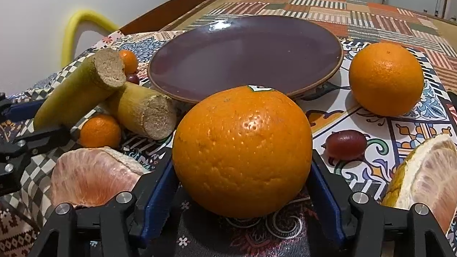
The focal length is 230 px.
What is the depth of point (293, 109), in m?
0.09
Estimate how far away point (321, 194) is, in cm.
7.9
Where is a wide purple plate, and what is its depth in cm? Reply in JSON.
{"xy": [287, 54], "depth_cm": 22.2}
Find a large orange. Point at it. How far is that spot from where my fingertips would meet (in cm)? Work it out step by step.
Where the fingertips would meet: at (242, 160), depth ≈ 12.9 cm
Large orange: at (241, 148), depth ≈ 7.6 cm
Ahead = object depth - fingertip depth = 7.6 - 12.9 = -5.3 cm
Right of the fingertips ≈ -0.1 cm
Down from the fingertips ≈ -1.9 cm
Total distance = √(ahead² + right² + down²) = √((-5.3)² + (-0.1)² + (-1.9)²) = 5.6 cm
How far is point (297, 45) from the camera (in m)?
0.23
